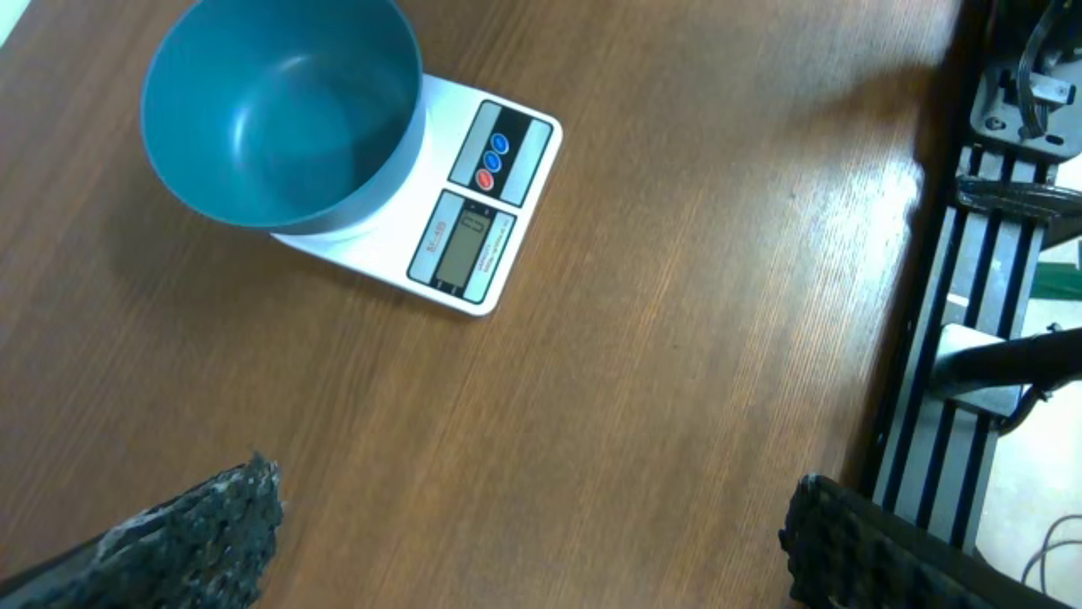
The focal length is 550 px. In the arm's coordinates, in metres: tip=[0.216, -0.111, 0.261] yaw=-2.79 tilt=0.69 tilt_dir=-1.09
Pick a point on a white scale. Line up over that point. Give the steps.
White scale: pixel (437, 244)
Where the gripper would land: (582, 450)
Error right in the picture: about -0.098 m
Error up in the picture: about 0.135 m
Picture right, in the arm's axes = (cos(yaw), sin(yaw)) = (cos(-2.79), sin(-2.79)) = (-0.939, -0.344)
Picture up, in the arm's axes = (-sin(yaw), cos(yaw)) = (0.344, -0.939)
Move = error right * picture right + error up * picture up = -0.098 * (-0.939, -0.344) + 0.135 * (0.344, -0.939) = (0.138, -0.093) m
New position = tip + move = (0.216, -0.111) + (0.138, -0.093) = (0.354, -0.204) m
Length of the move = sqrt(0.138^2 + (-0.093)^2) = 0.166 m
Lined up before moving (within 0.02 m)? 0.166 >= 0.02, so no
